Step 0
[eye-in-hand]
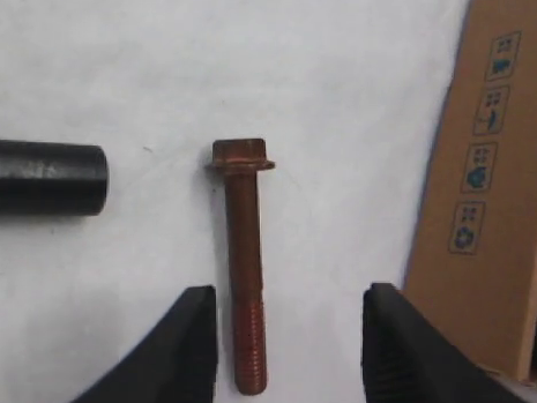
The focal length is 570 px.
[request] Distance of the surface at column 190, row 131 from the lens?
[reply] roughly 16.6 cm
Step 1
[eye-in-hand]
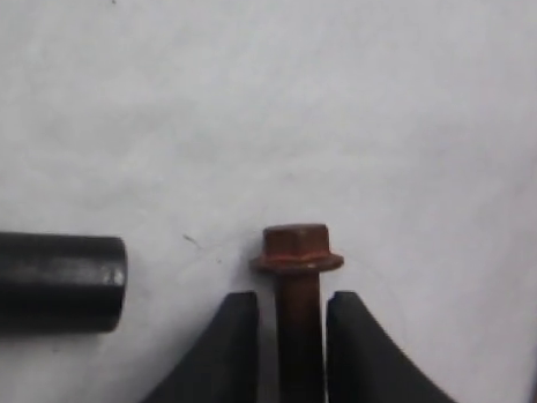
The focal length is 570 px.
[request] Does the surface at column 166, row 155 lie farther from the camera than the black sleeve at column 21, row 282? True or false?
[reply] true
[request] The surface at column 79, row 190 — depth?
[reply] roughly 11.4 cm
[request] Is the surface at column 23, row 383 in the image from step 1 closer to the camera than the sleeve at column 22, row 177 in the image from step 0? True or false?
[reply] true
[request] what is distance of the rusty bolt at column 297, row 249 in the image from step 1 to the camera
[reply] roughly 11.7 cm
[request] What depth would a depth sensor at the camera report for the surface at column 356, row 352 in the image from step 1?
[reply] roughly 9.6 cm
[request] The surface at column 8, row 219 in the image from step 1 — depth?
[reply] roughly 10.9 cm
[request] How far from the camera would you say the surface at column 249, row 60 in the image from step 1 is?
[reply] roughly 12.9 cm
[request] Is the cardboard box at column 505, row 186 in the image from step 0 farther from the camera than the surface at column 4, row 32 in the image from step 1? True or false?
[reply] true
